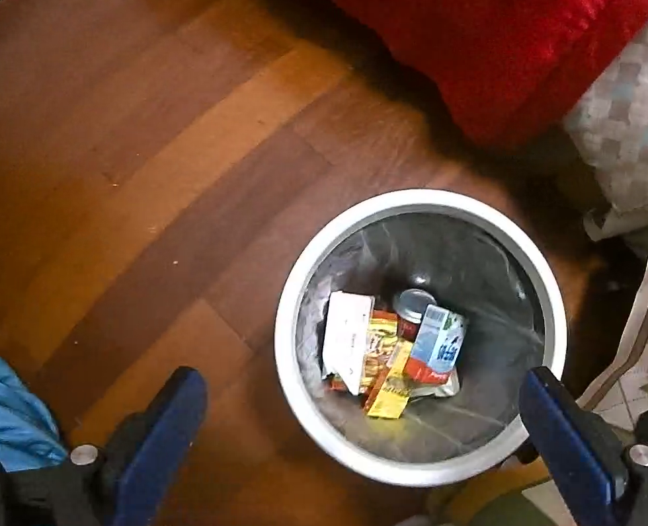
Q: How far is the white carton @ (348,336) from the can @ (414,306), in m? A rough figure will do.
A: Around 0.09 meters, point to point.
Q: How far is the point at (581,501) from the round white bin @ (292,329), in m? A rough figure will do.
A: Around 0.26 meters, point to point.
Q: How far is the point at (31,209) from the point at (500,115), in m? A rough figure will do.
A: Around 0.82 meters, point to point.
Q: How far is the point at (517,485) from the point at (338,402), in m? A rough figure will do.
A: Around 0.21 meters, point to point.
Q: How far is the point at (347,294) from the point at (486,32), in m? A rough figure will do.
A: Around 0.38 meters, point to point.
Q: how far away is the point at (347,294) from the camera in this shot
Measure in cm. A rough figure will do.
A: That's 45 centimeters.
